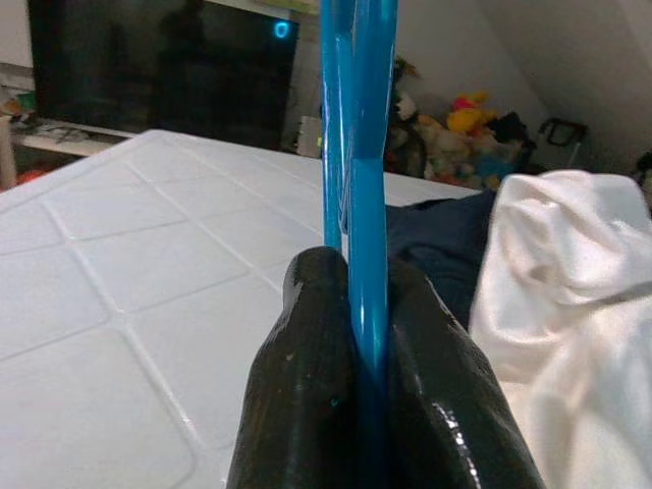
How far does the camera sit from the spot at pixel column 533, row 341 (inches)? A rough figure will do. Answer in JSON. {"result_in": 8}
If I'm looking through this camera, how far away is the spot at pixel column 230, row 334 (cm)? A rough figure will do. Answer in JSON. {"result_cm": 25}
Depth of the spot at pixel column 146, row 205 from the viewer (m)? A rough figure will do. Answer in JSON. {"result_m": 0.40}
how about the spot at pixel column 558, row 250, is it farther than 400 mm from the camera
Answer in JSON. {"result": false}
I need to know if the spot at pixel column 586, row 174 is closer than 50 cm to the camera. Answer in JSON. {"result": true}
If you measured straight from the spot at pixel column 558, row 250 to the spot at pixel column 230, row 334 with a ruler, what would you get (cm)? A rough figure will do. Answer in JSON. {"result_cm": 19}
